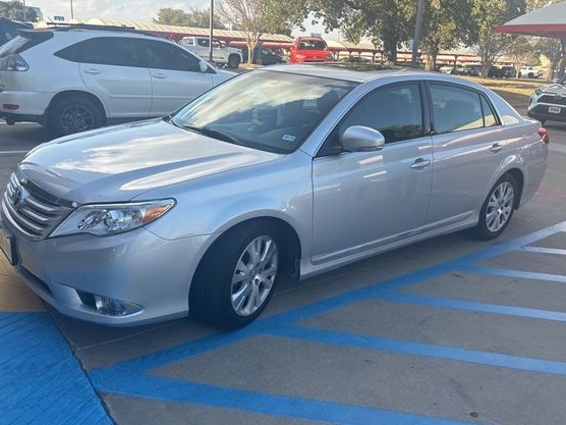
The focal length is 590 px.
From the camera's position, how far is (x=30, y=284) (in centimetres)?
353

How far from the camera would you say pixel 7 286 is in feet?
13.4

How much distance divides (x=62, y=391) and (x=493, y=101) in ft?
15.4

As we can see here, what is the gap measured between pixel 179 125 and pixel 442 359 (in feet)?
8.66

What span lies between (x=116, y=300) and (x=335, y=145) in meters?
1.82

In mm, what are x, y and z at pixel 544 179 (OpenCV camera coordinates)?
(4141, -517, 9253)

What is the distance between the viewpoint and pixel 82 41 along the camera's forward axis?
877 cm

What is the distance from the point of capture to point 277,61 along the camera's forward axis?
4761cm

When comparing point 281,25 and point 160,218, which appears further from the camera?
point 281,25

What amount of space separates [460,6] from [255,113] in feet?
87.4

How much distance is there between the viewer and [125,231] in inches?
124

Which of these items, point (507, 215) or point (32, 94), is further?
point (32, 94)

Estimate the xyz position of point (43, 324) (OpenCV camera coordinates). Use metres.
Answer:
(-1.50, 0.70, 3.67)

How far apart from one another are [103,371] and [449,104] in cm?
365

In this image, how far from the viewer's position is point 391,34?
3006cm

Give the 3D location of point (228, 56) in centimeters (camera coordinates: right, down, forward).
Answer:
(-353, -1009, 3794)

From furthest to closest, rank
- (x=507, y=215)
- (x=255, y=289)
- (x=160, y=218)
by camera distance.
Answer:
1. (x=507, y=215)
2. (x=255, y=289)
3. (x=160, y=218)

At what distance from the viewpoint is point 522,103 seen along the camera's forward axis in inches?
940

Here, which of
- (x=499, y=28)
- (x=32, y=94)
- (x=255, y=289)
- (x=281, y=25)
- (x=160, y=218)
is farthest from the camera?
(x=281, y=25)

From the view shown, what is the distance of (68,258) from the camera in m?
3.19

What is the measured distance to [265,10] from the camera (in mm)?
43805

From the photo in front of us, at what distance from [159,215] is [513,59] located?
85.2 meters

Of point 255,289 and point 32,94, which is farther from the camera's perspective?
point 32,94
